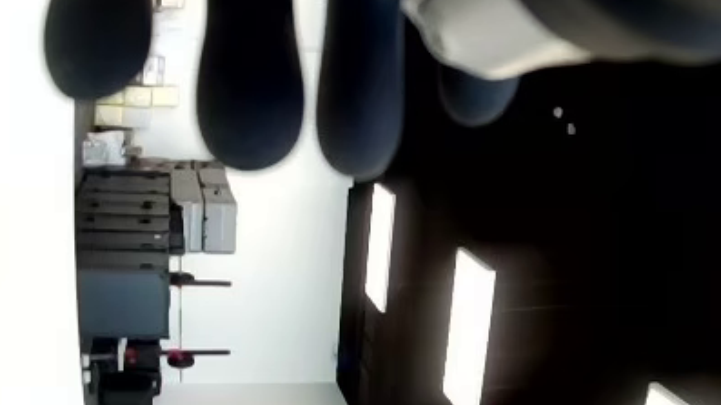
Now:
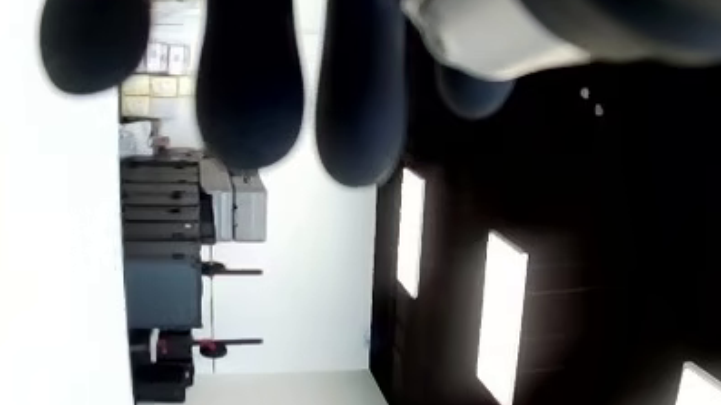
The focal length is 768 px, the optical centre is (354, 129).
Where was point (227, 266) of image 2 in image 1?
[196, 276]
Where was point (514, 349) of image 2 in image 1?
[481, 366]
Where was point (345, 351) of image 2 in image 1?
[313, 364]
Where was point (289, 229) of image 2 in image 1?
[258, 242]
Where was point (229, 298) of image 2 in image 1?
[197, 309]
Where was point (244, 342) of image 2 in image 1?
[211, 353]
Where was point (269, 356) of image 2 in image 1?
[236, 367]
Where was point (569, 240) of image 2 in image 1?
[537, 259]
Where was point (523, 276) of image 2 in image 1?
[492, 294]
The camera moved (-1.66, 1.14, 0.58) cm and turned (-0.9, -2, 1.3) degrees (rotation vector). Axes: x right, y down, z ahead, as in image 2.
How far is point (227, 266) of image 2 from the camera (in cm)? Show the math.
In image 1: (196, 276)
Lens distortion: small
With the camera's turn undone = (196, 276) rotated by (0.9, 2, -1.3) degrees = (227, 266)
Shift in x = 227 - 227 = 0 px, too small to triangulate
Depth by eye ≈ 566.6 cm
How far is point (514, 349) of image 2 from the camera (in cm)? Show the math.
In image 1: (481, 366)
Lens distortion: too large to triangulate
Depth by eye ≈ 403.5 cm
